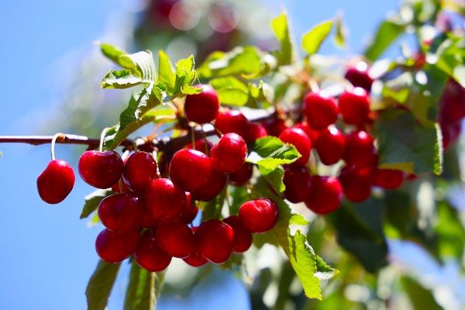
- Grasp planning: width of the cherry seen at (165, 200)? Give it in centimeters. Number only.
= 2.1
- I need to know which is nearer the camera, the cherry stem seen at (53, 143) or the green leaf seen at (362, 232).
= cherry stem
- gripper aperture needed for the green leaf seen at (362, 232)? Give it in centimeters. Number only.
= 3.4
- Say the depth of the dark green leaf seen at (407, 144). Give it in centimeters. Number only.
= 49.0
